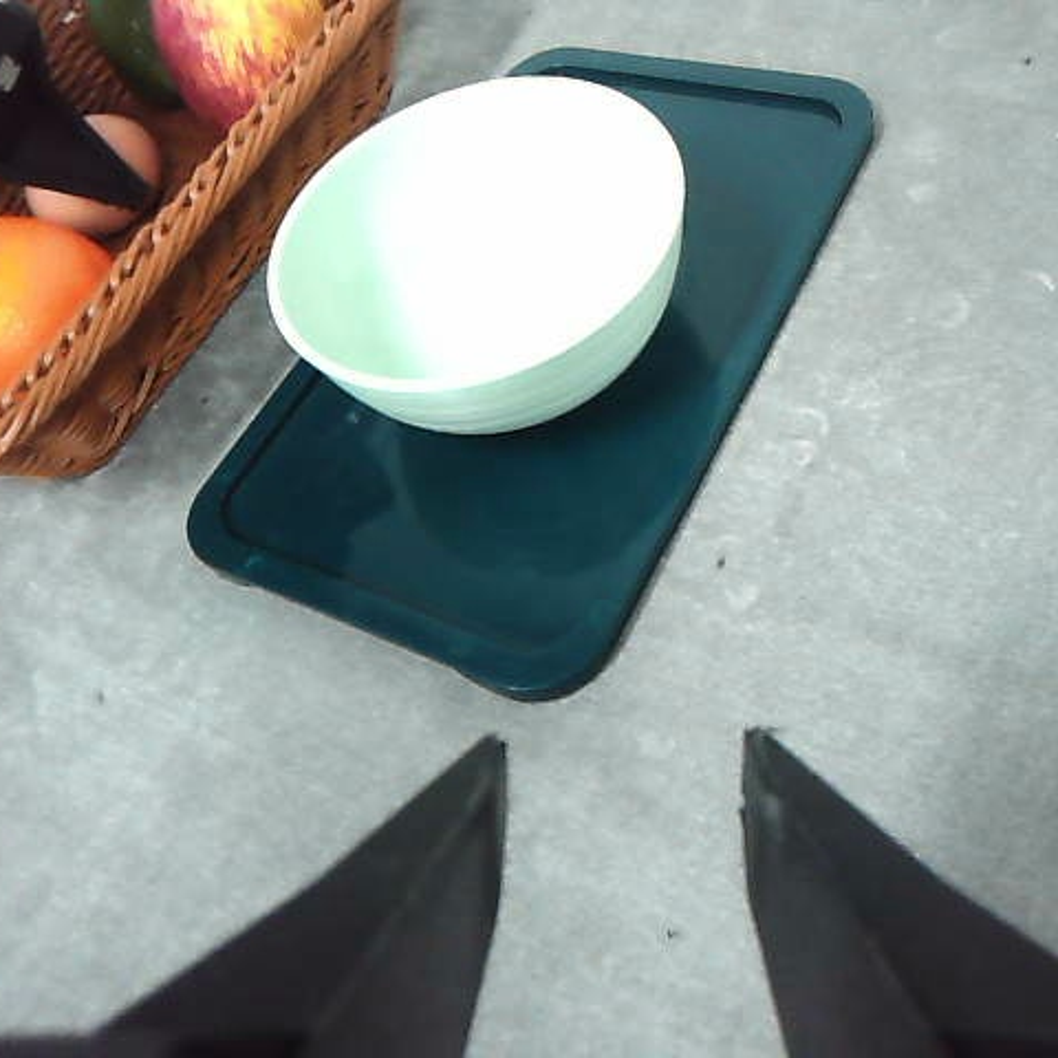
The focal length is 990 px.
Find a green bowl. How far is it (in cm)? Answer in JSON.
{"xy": [477, 243], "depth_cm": 36.3}
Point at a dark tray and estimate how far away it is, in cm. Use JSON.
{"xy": [560, 549], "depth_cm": 31.3}
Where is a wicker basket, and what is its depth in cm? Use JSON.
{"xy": [225, 219], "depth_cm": 38.0}
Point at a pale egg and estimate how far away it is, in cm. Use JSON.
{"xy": [131, 150], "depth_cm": 40.4}
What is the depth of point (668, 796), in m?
0.271
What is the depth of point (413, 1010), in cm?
8.4
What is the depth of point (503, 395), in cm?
28.5
